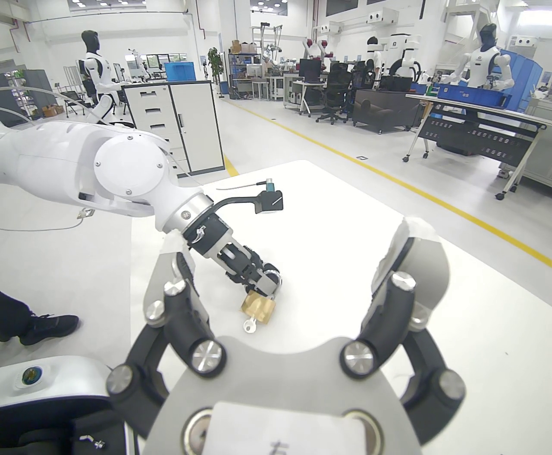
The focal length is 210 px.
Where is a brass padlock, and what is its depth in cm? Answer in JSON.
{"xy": [257, 307], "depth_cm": 30.0}
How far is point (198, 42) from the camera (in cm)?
534.0
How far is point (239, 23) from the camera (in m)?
5.342
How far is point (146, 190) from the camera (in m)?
0.237
